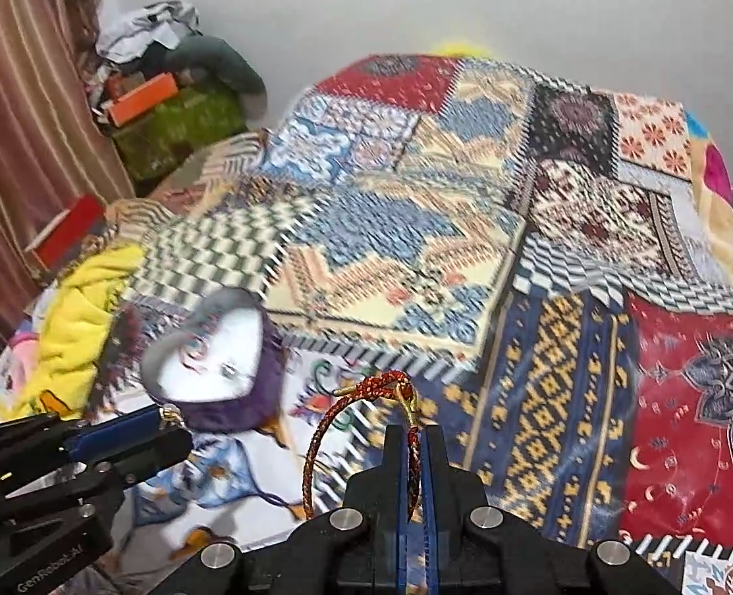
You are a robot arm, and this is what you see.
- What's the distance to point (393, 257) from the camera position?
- 28.9 cm
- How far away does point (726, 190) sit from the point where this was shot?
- 45.0 cm
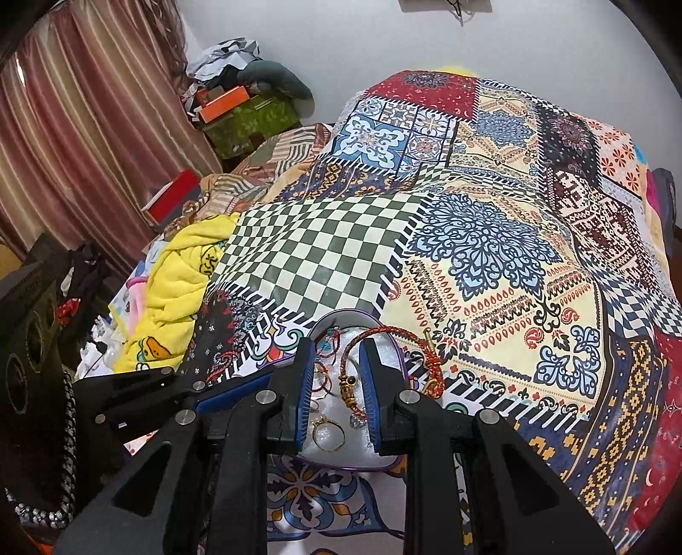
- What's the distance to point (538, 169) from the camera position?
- 31.7 cm
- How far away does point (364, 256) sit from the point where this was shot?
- 20.8 cm
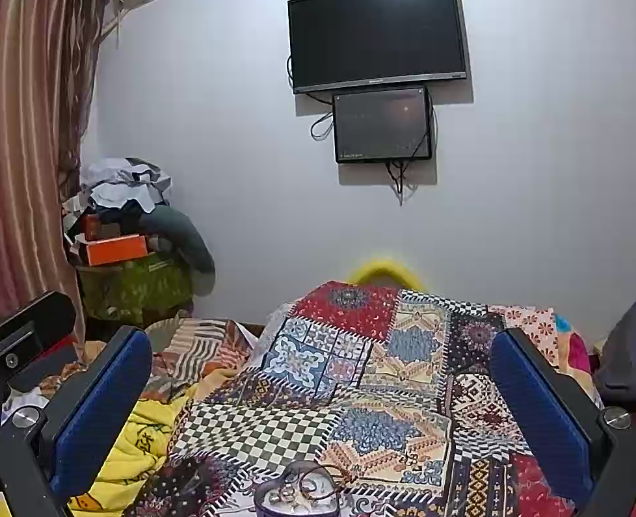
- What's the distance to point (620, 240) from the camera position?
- 134.6 cm
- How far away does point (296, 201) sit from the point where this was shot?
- 180.3 cm
